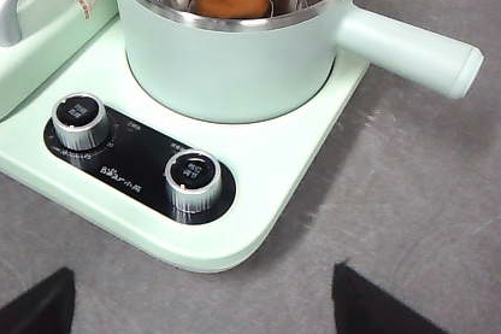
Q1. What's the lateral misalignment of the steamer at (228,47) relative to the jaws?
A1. 1.5cm to the right

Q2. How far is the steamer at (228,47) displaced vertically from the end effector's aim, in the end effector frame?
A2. 1.7cm up

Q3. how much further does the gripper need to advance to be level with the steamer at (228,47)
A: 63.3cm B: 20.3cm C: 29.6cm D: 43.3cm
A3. B: 20.3cm

